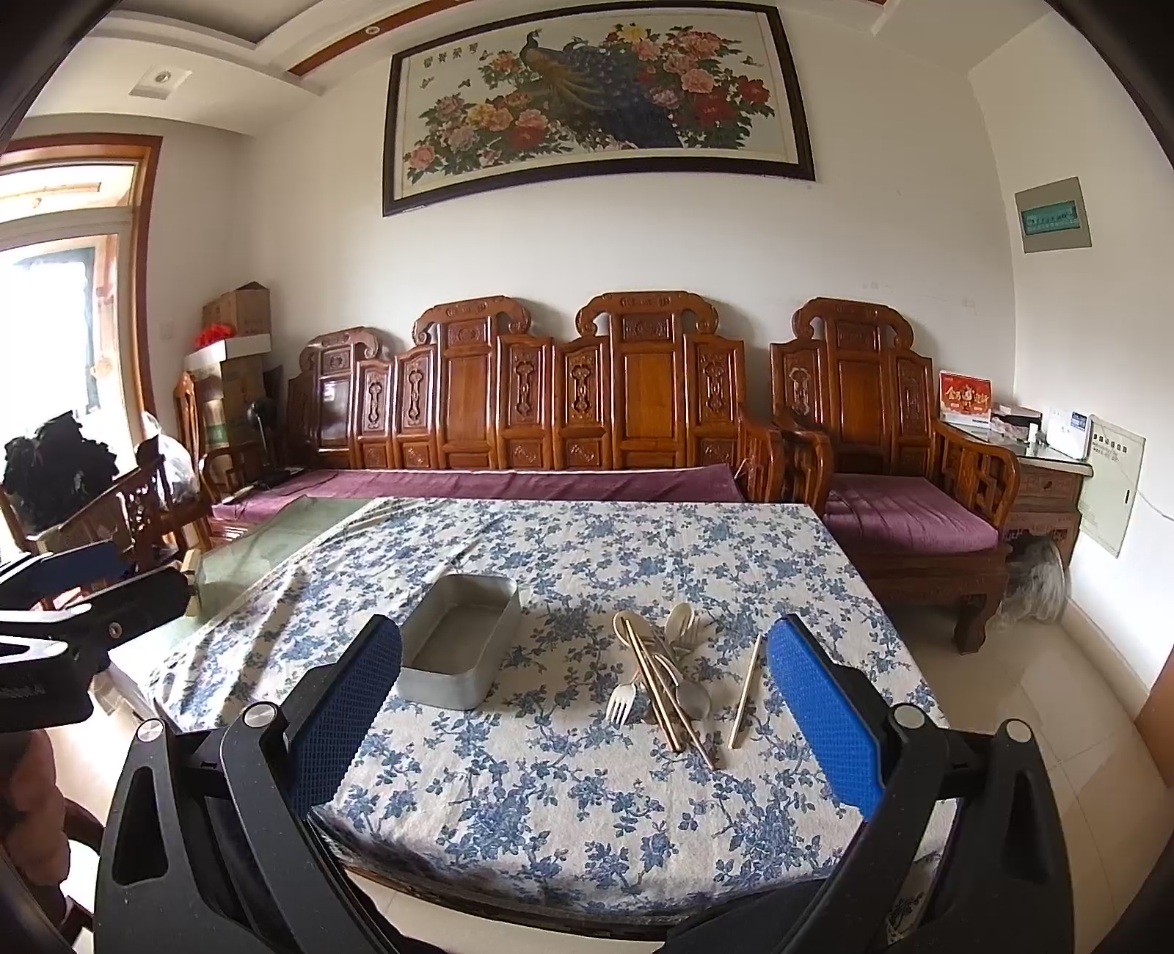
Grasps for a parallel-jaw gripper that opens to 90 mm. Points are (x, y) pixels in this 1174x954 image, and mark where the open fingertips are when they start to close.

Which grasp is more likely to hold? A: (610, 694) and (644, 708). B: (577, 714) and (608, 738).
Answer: A

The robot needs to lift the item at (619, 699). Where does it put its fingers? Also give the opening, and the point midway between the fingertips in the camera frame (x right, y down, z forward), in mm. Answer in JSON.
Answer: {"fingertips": [[605, 697], [645, 708]], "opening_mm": 46, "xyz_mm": [44, 223, 449]}

